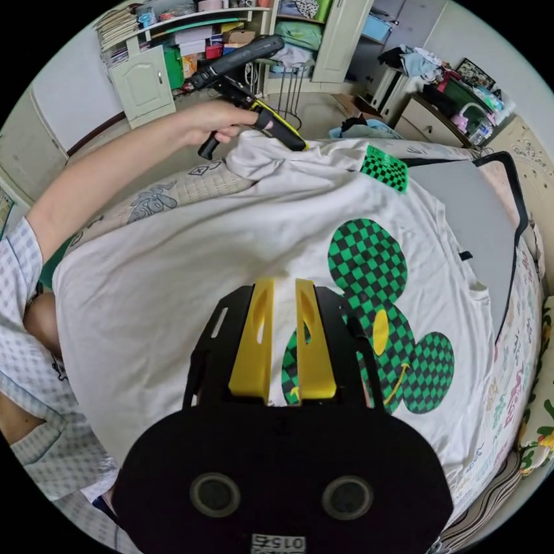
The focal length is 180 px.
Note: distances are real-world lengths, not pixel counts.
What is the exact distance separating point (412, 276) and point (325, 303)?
21.7 centimetres

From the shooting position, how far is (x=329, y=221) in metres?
0.232

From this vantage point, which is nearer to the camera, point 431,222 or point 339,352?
point 339,352

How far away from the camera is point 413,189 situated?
297mm

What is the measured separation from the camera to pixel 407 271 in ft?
0.742

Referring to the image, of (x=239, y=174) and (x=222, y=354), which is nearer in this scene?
(x=222, y=354)

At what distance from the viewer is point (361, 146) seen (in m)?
0.272

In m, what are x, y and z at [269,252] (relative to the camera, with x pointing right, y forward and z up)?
(-0.009, 0.213, 0.028)

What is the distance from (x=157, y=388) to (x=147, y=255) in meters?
0.158

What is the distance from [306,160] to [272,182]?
0.082 m

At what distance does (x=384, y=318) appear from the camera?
7.94 inches

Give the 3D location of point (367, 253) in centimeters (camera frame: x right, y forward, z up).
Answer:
(12.1, 22.6, 3.2)

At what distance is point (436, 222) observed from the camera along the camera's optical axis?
0.900ft

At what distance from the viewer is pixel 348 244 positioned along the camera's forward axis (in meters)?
0.225

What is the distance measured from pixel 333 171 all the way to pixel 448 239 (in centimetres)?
26.6

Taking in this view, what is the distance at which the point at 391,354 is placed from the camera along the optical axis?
18.9 centimetres

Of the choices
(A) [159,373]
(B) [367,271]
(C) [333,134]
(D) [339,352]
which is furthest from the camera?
(C) [333,134]

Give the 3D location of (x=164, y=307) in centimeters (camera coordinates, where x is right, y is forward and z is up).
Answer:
(-12.6, 18.3, -3.3)

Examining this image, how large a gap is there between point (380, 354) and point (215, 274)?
0.711ft

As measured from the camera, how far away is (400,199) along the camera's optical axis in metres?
0.276

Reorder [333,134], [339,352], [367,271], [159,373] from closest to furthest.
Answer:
1. [339,352]
2. [159,373]
3. [367,271]
4. [333,134]

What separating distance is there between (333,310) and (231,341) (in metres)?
0.052
